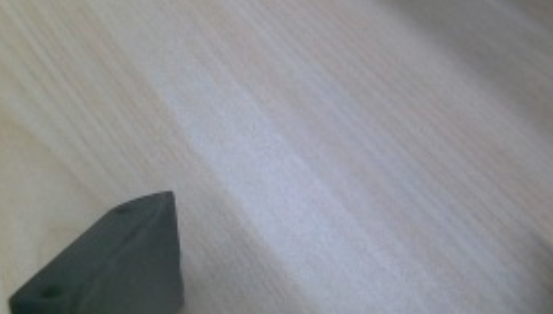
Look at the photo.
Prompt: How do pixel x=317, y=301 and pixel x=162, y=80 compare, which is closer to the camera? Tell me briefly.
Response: pixel x=317, y=301

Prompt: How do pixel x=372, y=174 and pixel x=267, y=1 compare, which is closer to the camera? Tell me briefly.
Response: pixel x=372, y=174

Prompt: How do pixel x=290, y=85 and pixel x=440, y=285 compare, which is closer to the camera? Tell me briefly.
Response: pixel x=440, y=285

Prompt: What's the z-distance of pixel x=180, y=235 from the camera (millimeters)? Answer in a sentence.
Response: The depth is 109 millimeters.

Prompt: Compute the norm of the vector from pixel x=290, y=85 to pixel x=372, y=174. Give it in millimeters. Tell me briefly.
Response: ~33 millimeters

